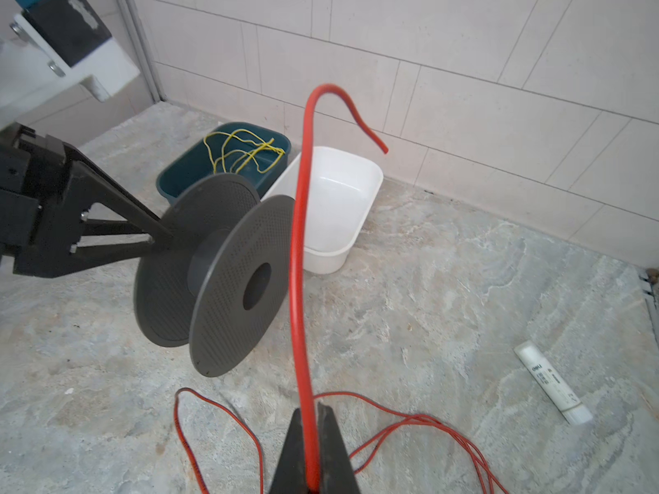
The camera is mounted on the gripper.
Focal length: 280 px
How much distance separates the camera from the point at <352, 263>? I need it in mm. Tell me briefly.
In this image, the depth of the point at <352, 263> is roughly 466 millimeters.
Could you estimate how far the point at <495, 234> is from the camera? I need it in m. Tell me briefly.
From the lens, the point at <495, 234> is about 0.542 meters away.
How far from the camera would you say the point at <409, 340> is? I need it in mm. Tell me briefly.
The point at <409, 340> has a depth from the camera of 392 millimeters.
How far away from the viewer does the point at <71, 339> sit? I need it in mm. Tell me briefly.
The point at <71, 339> has a depth from the camera of 344 millimeters.
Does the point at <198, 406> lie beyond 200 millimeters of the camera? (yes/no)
Yes
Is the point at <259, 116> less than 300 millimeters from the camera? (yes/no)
No
